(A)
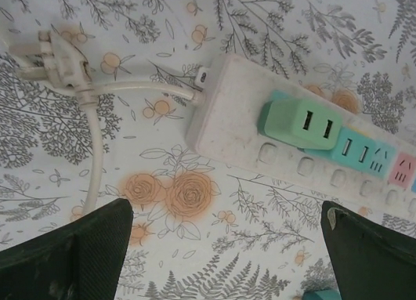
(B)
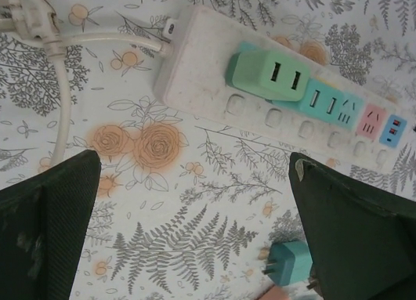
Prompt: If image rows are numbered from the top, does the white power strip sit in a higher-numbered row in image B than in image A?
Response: no

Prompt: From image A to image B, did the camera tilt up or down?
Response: down

